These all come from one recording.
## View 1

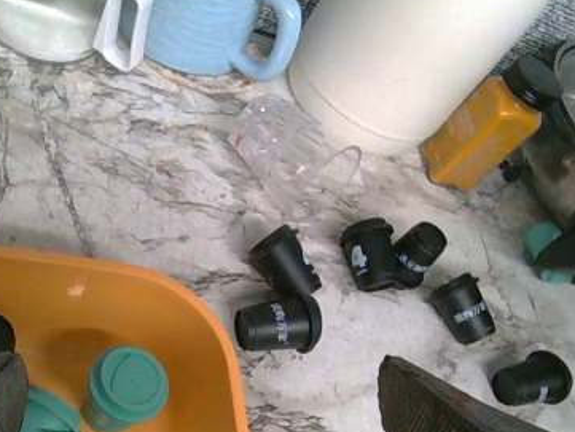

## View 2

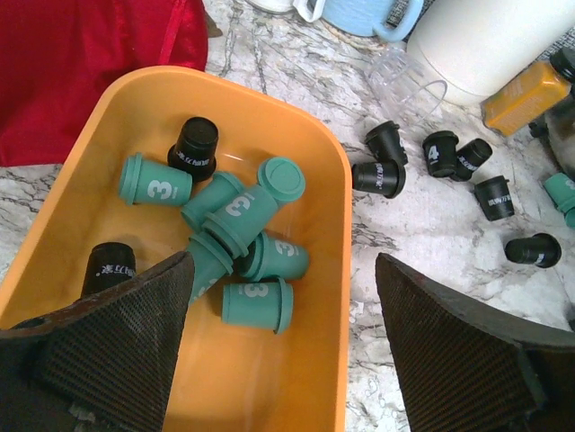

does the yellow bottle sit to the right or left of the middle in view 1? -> right
